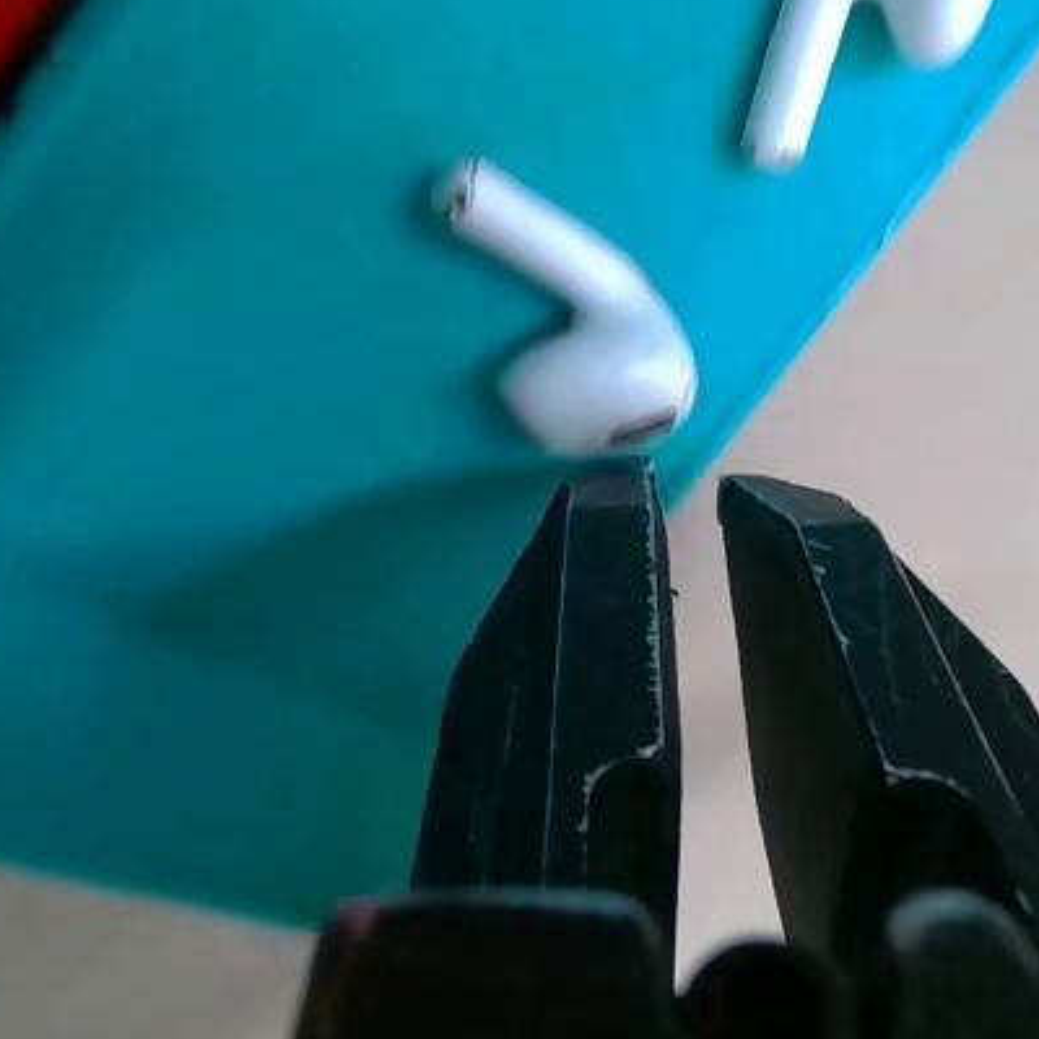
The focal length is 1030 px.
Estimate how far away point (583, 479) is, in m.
0.096
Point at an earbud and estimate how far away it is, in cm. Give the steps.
Pixel: (609, 385)
Edges: (539, 194), (621, 446)
Size in pixels = sqrt((621 - 539)**2 + (446 - 194)**2) = 265 px
True size ~ 2.3 cm
Depth = focal length * true size / size in pixels = 1030 * 2.3 / 265 = 8.9 cm
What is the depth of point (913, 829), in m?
0.063
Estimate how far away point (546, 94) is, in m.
0.086
